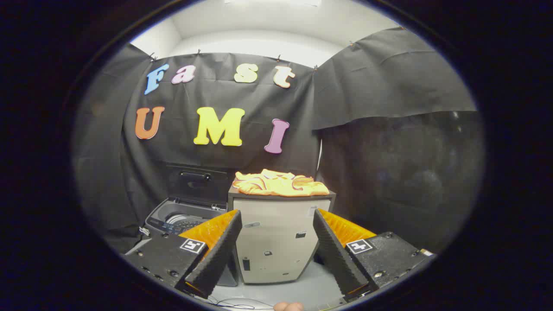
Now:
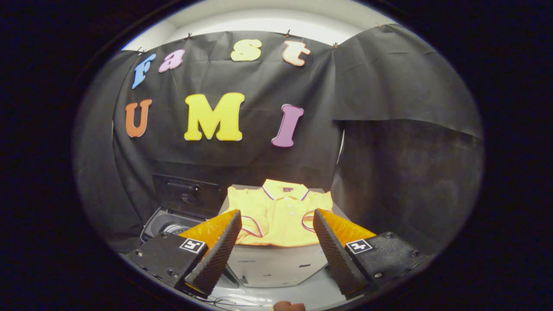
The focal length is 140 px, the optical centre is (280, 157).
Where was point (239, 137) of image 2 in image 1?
[239, 143]
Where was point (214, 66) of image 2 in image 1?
[221, 85]
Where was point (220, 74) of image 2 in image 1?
[225, 92]
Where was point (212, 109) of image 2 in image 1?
[219, 120]
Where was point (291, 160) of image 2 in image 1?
[280, 164]
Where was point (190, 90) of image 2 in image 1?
[201, 103]
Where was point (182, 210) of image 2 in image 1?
[189, 199]
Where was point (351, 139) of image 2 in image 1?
[327, 145]
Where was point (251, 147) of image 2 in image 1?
[248, 152]
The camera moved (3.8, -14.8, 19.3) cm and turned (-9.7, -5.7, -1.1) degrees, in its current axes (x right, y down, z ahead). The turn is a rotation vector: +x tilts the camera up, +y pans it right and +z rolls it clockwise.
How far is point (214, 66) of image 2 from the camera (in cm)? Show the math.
Match in image 1: (221, 85)
Lens distortion: too large to triangulate
Depth ≈ 58.2 cm
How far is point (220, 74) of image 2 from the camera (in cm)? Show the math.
Match in image 1: (225, 92)
Lens distortion: too large to triangulate
Depth ≈ 61.1 cm
